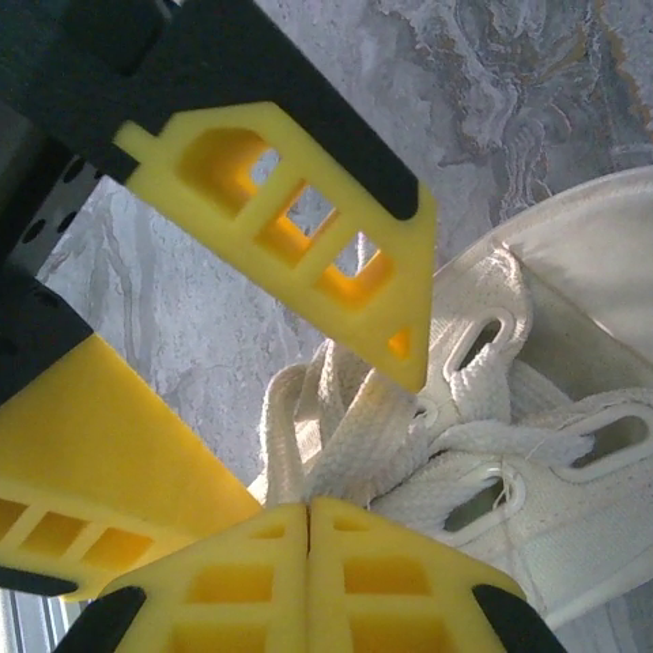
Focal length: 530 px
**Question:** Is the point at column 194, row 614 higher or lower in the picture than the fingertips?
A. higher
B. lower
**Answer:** B

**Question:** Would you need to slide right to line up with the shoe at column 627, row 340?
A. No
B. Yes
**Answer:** B

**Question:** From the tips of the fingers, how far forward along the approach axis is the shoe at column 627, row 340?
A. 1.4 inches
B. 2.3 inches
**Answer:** A

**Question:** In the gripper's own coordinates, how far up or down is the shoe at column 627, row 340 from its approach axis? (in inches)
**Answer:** up: 0.8 inches

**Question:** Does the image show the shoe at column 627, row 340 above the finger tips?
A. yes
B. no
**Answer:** A

